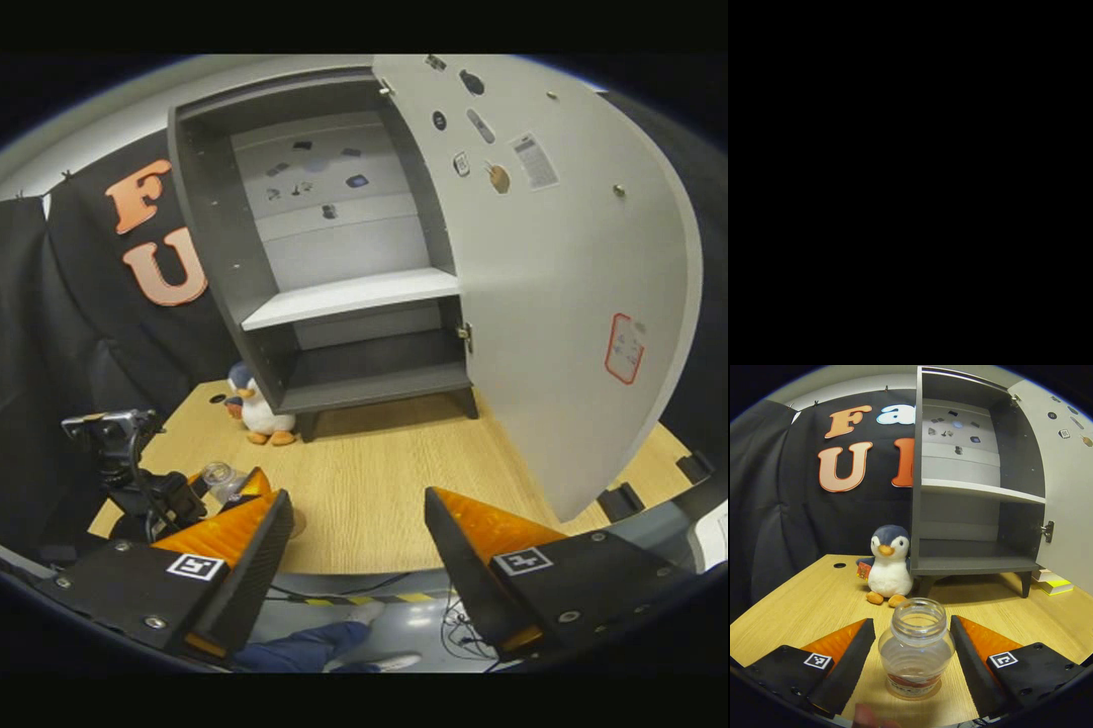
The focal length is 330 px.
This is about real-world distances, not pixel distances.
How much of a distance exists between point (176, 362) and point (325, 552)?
99.7 centimetres

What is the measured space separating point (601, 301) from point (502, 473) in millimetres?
517

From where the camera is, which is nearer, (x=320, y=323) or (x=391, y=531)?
(x=391, y=531)

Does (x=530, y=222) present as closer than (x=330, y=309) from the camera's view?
Yes

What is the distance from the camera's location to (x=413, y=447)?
69.8 centimetres

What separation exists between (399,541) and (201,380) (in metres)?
1.035

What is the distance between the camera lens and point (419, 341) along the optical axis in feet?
3.104

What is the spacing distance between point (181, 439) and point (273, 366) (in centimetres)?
48.9

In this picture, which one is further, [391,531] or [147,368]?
[147,368]

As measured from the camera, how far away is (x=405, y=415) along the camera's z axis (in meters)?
0.808

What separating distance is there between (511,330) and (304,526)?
53.1 centimetres

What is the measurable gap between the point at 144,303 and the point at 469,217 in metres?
1.116

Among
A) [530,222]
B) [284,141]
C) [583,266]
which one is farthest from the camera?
[284,141]

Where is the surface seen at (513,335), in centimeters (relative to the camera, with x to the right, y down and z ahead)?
(17.1, -3.8, 33.8)

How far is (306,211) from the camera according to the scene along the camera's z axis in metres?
0.761

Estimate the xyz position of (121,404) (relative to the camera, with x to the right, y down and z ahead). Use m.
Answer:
(-0.941, 0.170, 0.985)

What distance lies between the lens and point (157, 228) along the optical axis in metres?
0.839

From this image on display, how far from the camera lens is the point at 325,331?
0.999 metres

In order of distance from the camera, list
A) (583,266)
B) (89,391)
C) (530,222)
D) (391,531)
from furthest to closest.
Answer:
(89,391) → (391,531) → (530,222) → (583,266)

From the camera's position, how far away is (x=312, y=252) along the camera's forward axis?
0.820m

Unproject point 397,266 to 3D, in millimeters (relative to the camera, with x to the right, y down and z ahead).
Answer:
(92, -306, 849)

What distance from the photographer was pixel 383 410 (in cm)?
85.3

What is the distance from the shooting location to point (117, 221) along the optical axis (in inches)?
30.83
